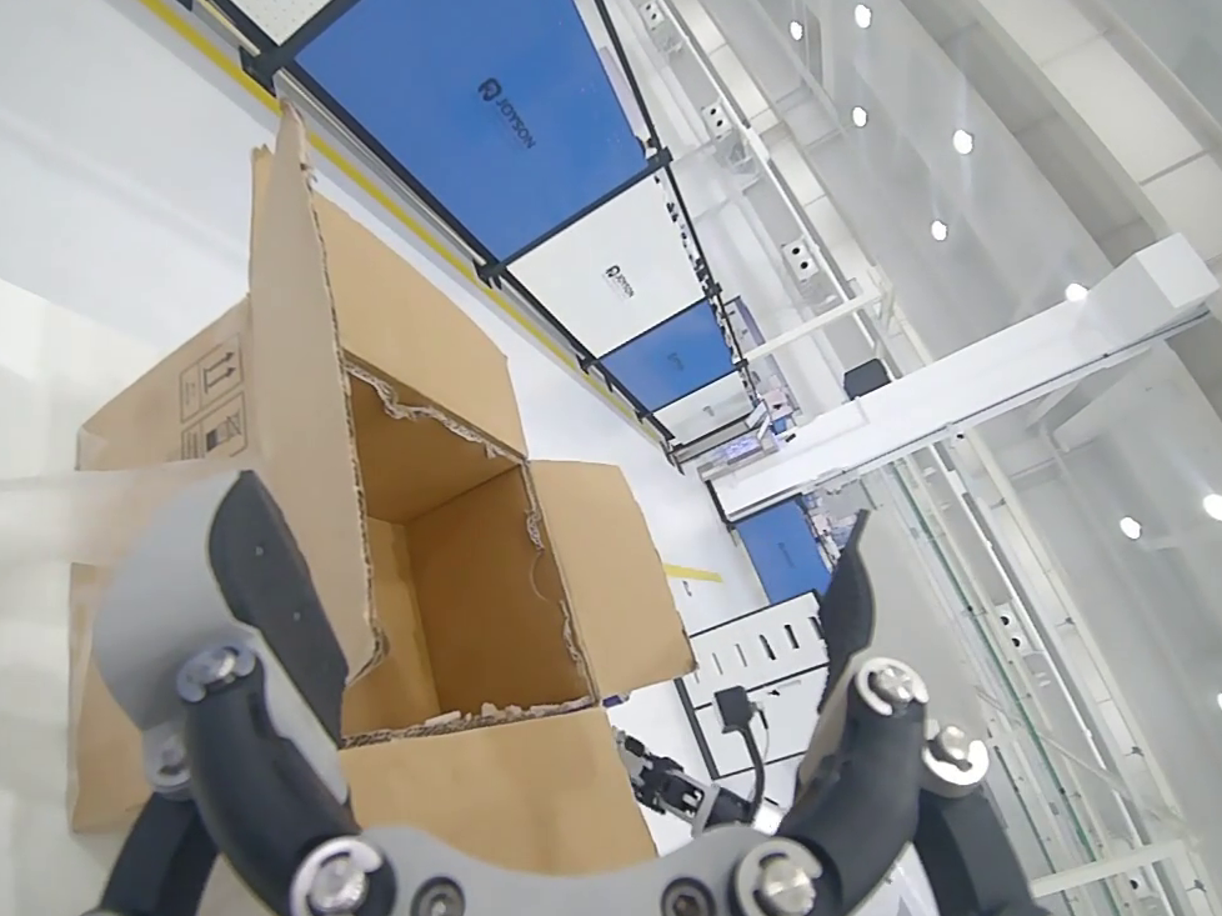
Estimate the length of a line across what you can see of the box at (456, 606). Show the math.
Actual size ≈ 42.6 cm
Edge pixels: (203, 330), (632, 798)
Size in the image = √((632 - 203)² + (798 - 330)²) = 635 px
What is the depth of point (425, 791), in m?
0.278
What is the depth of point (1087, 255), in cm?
467.2
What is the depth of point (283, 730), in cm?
7.9
